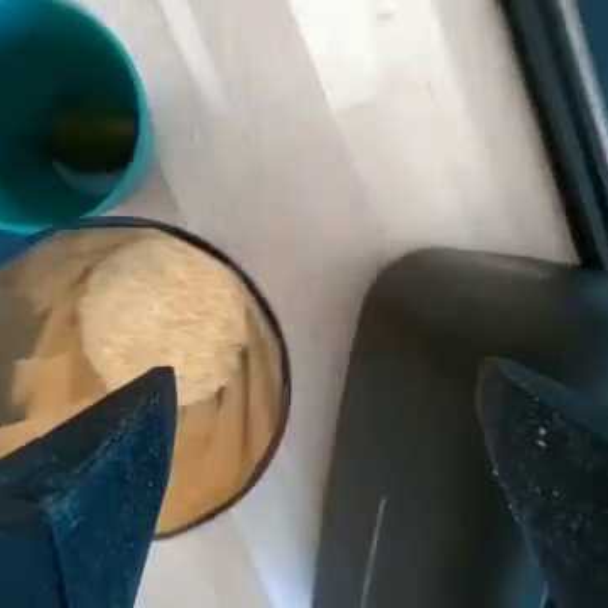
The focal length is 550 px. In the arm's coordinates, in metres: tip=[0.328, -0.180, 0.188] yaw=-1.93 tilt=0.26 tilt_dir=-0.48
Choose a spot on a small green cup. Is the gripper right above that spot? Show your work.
Small green cup: pixel (22, 65)
Spot straight below the gripper: (276, 299)
Error right in the image ~ -0.102 m
Error up in the image ~ 0.100 m
Image right, in the arm's axes = (cos(yaw), sin(yaw)) = (cos(-1.93), sin(-1.93)) = (-0.352, -0.936)
Image up, in the arm's axes = (-sin(yaw), cos(yaw)) = (0.936, -0.352)
Move = error right * image right + error up * image up = -0.102 * (-0.352, -0.936) + 0.100 * (0.936, -0.352) = (0.130, 0.060) m
New position = tip + move = (0.328, -0.180) + (0.130, 0.060) = (0.458, -0.120) m
Distance to move = sqrt(0.130**2 + 0.060**2) = 0.143 m
Lined up (within 0.02 m)? 0.143 >= 0.02, so no
